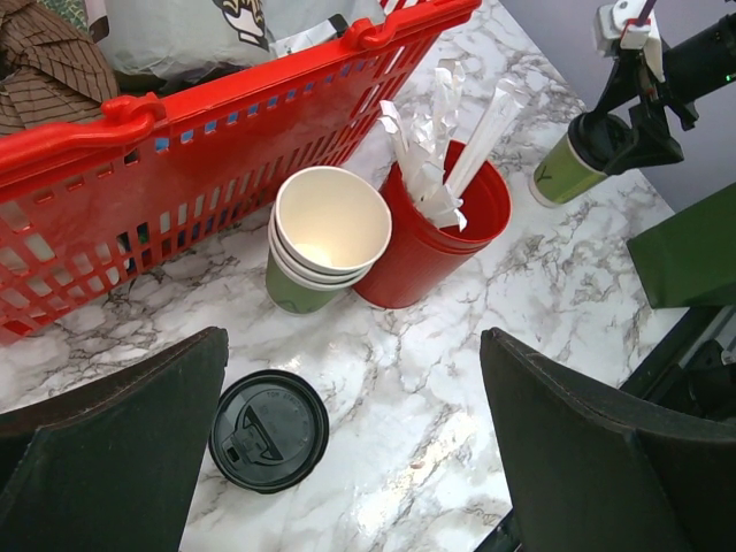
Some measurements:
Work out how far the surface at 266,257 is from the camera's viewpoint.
17.9 in
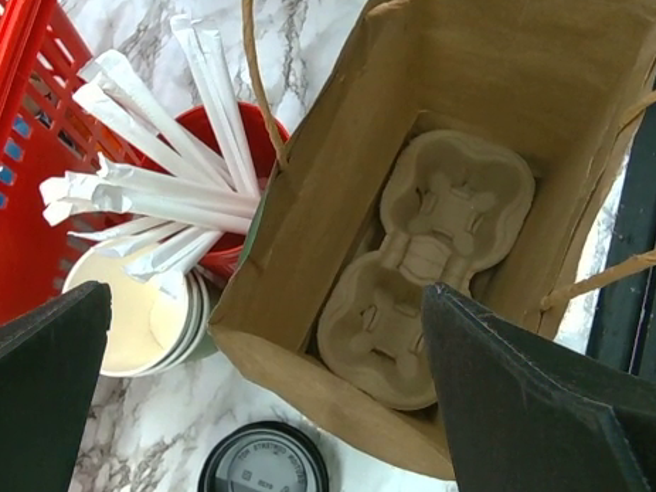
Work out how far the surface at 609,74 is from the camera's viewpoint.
11.6 in
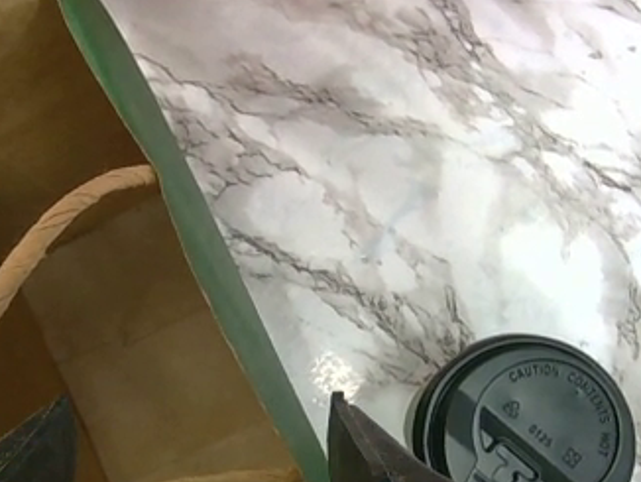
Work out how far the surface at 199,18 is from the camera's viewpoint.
18.2 in
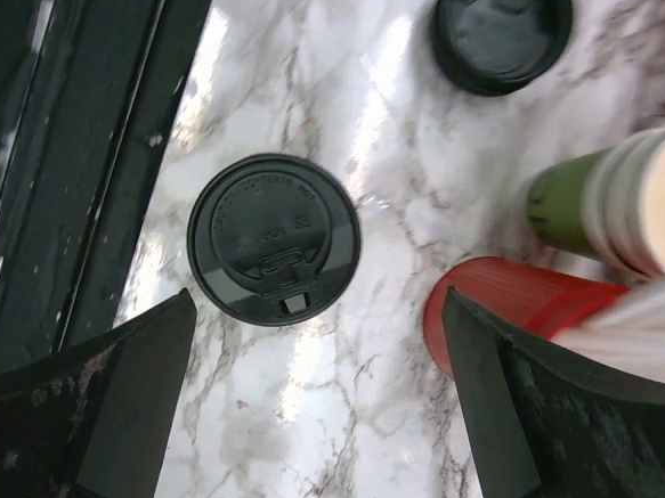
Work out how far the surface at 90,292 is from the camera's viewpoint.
12.9 in
